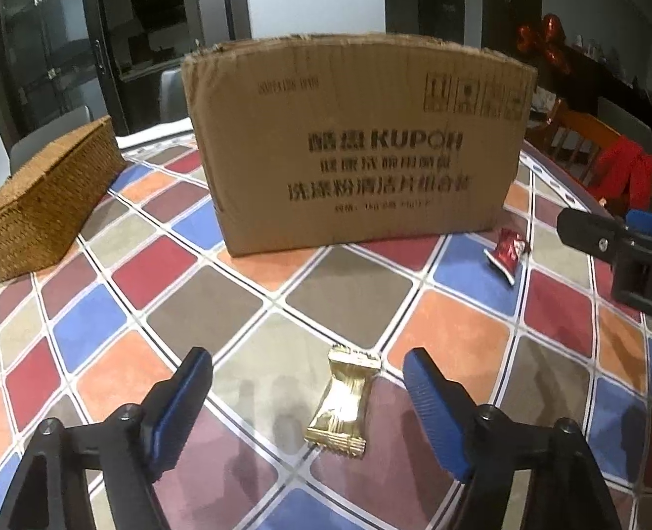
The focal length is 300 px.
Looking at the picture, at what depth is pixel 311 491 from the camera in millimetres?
116

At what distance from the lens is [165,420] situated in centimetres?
6.2

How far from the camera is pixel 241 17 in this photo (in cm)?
92.4

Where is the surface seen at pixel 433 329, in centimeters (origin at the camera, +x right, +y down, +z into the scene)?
(6.9, 4.0, 18.1)

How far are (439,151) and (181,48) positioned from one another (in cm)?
371.4

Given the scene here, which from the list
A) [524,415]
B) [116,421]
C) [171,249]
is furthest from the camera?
[171,249]

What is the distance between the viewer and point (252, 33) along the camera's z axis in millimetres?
988

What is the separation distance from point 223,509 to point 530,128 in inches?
36.14

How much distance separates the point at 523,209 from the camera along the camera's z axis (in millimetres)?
276

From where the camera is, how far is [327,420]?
0.136m

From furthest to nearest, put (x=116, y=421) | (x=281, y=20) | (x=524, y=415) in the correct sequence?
(x=281, y=20) > (x=524, y=415) > (x=116, y=421)

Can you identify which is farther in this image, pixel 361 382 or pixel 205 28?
pixel 205 28

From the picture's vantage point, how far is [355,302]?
19.8cm

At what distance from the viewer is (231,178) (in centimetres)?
17.9

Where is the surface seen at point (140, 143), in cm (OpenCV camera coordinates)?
(-36.4, -24.5, 48.6)

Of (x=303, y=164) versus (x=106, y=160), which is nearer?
(x=303, y=164)

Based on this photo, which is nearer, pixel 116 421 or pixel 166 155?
pixel 116 421

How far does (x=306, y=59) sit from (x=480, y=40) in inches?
102.63

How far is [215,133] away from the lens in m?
0.156

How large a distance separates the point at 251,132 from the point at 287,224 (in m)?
0.074

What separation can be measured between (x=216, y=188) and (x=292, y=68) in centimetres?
9.1

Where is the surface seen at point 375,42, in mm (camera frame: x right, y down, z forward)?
(29, -119, 129)

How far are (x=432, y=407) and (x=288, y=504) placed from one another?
0.090m
